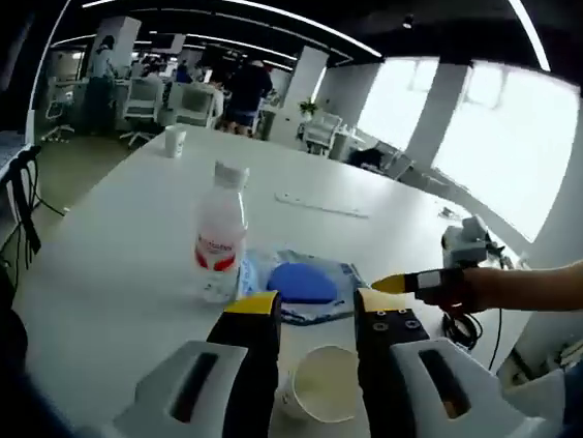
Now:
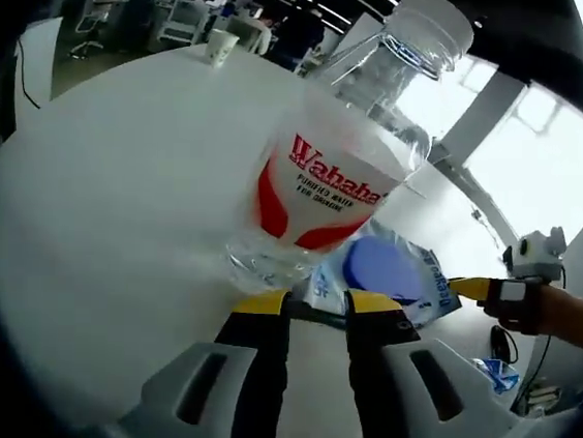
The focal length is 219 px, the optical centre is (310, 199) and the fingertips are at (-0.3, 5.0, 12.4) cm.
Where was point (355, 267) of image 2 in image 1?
[275, 284]
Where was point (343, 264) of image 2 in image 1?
[267, 284]
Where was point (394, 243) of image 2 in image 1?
[312, 264]
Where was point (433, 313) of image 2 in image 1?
[346, 308]
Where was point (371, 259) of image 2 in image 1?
[290, 278]
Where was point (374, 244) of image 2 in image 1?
[293, 268]
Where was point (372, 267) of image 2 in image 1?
[291, 283]
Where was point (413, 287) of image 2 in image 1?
[330, 291]
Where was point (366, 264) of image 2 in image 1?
[285, 282]
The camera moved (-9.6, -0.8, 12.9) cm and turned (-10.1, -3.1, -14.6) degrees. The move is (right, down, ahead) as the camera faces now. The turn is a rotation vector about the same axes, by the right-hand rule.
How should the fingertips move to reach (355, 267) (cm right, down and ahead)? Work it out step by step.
In image 1: (275, 284)
Lens distortion: too large to triangulate
Estimated depth ≈ 17.9 cm
Right of the camera ≈ 3.8 cm
Down from the camera ≈ 5.8 cm
From the fingertips = (right, down, depth) - fingertips = (3.8, 5.8, 17.9) - (-0.3, 5.0, 12.4) = (4.1, 0.8, 5.5) cm
Between the fingers? no
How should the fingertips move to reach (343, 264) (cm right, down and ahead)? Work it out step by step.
In image 1: (267, 284)
Lens distortion: too large to triangulate
Estimated depth ≈ 18.1 cm
Right of the camera ≈ 2.8 cm
Down from the camera ≈ 5.6 cm
From the fingertips = (right, down, depth) - fingertips = (2.8, 5.6, 18.1) - (-0.3, 5.0, 12.4) = (3.1, 0.6, 5.7) cm
Between the fingers? no
